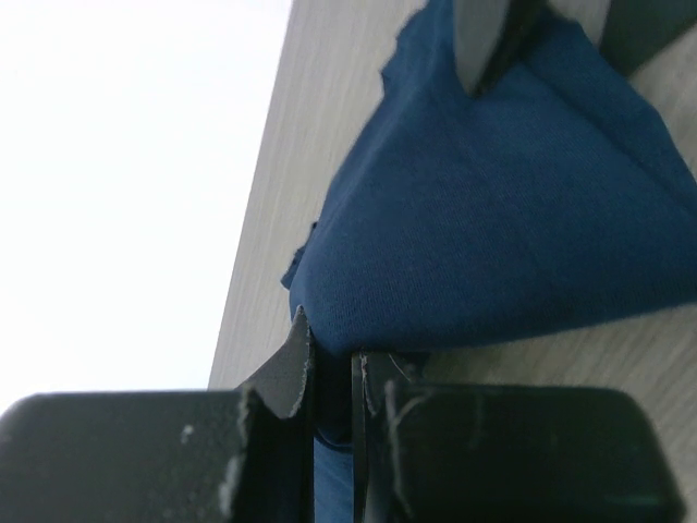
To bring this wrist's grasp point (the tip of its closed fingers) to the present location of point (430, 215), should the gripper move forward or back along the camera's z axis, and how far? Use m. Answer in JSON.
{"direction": "back", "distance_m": 0.037}

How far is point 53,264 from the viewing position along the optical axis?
445mm

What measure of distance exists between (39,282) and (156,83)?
24.4 cm

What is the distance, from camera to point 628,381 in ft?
0.55

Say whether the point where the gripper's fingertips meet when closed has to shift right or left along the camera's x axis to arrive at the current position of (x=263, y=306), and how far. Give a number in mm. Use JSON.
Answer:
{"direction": "left", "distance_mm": 91}

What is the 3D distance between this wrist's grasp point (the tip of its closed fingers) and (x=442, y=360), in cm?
12.1

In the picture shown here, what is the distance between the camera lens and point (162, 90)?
0.41 meters

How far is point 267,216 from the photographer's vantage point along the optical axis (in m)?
0.46

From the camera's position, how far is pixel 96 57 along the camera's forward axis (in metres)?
0.37

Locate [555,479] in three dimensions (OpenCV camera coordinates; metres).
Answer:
(0.015, 0.015, 0.030)

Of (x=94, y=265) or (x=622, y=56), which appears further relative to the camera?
(x=94, y=265)

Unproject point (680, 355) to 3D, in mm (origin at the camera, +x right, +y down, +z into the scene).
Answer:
(120, 33, 153)

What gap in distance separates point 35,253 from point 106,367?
0.601 ft

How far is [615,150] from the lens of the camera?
109mm

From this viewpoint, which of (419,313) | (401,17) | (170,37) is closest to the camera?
(419,313)

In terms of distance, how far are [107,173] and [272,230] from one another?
172 mm

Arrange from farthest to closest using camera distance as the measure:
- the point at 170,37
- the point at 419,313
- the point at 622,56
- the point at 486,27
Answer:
the point at 170,37, the point at 622,56, the point at 486,27, the point at 419,313

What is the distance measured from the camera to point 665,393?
0.16m

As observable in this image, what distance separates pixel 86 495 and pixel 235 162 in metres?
0.48

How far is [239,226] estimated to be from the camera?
0.52 metres

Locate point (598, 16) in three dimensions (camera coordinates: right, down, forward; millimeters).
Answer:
(100, -99, 169)

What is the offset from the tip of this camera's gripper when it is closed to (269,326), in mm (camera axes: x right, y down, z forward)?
(-81, 48, 303)

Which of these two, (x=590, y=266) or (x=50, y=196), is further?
(x=50, y=196)

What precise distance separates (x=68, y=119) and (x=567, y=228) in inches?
17.05

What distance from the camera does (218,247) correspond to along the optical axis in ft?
1.72

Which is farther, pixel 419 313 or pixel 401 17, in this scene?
pixel 401 17

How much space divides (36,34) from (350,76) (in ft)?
0.85
